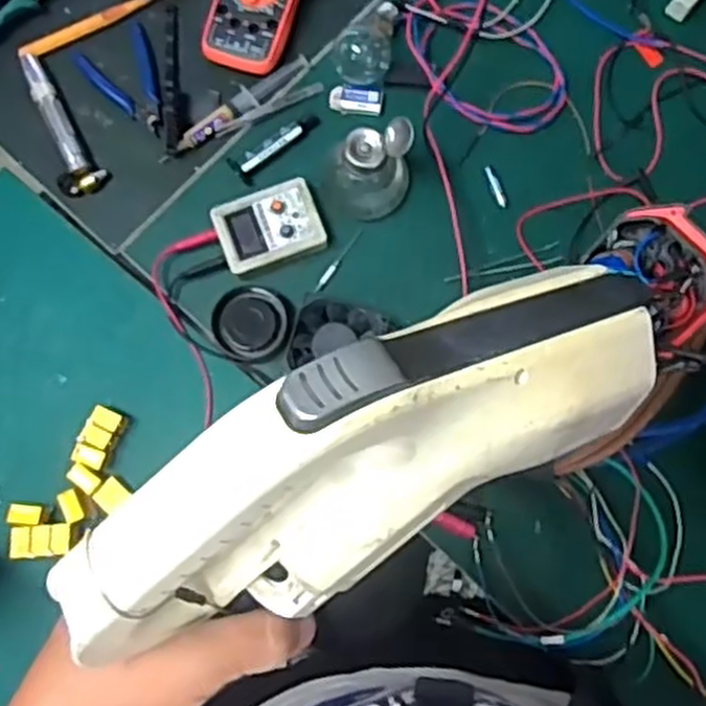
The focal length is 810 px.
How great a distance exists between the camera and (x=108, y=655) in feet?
0.96

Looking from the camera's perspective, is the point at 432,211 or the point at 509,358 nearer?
the point at 509,358

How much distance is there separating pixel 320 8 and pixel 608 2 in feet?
0.99

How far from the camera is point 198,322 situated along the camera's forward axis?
2.509ft

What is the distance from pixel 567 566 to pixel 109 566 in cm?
54.7

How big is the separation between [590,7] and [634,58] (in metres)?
0.07

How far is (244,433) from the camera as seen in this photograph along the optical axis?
265 millimetres

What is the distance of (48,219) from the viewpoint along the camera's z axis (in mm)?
790

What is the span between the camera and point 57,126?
0.80 metres

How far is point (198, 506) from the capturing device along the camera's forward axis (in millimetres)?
268

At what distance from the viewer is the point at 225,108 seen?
2.624ft

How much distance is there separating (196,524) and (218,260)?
52.8 centimetres

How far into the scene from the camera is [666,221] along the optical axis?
1.338 feet

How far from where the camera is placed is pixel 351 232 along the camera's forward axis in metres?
0.78

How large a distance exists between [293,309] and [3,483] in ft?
1.00

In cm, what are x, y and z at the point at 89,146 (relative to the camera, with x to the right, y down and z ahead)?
(-26.0, -20.6, 80.2)

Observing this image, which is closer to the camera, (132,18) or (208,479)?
(208,479)

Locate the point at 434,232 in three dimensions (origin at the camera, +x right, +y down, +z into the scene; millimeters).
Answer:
(80, -119, 783)

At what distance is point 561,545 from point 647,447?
0.12m

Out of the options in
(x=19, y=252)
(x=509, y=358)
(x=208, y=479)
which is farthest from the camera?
(x=19, y=252)

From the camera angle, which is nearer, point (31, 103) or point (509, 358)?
point (509, 358)

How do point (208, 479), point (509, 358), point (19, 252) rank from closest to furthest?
point (208, 479), point (509, 358), point (19, 252)

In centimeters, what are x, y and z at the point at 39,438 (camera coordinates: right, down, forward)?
(-28.7, 7.6, 76.8)
